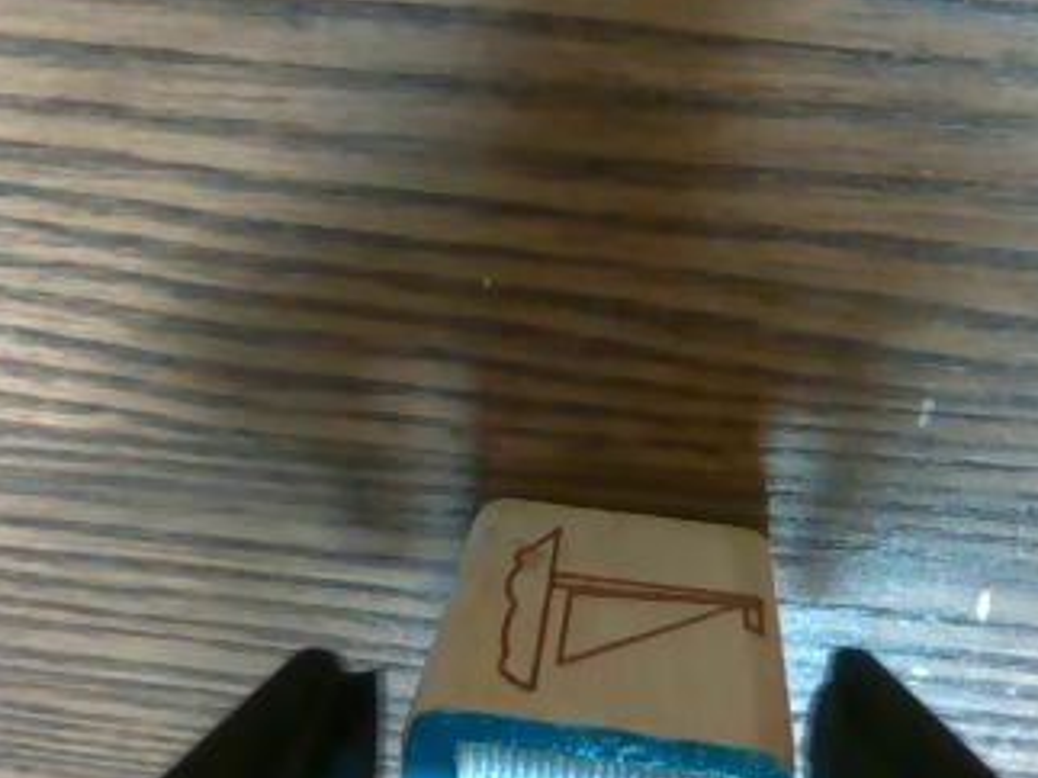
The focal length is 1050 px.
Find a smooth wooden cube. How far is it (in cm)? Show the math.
Location: (599, 750)
Edge pixels: (412, 708), (788, 708)
Apparent size = 788 − 412 = 376 px
True size ≈ 2.9 cm
Distance = focal length × true size ÷ apparent size = 1050 × 2.9 ÷ 376 = 8.1 cm
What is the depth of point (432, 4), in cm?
8.9
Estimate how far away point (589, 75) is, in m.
0.089
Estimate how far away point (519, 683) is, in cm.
8.1
